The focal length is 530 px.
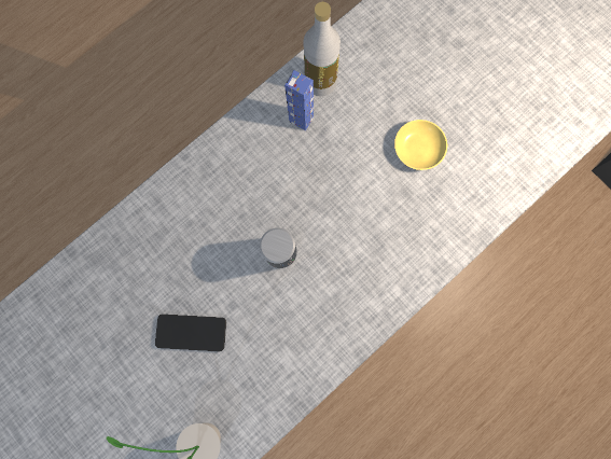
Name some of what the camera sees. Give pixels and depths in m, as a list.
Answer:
- phone (191, 332): 1.173 m
- box (300, 99): 1.090 m
- bottle (321, 52): 1.073 m
- can (278, 248): 1.098 m

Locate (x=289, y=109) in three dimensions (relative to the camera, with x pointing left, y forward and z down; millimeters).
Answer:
(36, 1177, -266)

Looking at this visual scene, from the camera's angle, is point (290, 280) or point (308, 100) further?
point (290, 280)

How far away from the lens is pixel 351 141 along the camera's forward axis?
4.098 ft

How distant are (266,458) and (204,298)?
3.135ft

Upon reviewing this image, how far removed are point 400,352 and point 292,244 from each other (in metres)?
1.01

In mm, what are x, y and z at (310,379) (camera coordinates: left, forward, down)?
(-12, 1159, 324)

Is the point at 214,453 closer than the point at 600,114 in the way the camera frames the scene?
Yes

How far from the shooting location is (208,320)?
1.18 m

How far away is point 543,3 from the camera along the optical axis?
1.30m

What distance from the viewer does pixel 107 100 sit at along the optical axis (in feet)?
6.98

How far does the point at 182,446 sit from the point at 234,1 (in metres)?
1.77

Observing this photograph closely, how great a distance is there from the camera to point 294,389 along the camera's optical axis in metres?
1.16

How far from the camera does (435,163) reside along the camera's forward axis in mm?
1216

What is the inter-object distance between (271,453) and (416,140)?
4.086 ft

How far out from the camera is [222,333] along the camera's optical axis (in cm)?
117.1

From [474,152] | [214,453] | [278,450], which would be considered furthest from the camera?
[278,450]

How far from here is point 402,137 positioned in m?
1.24
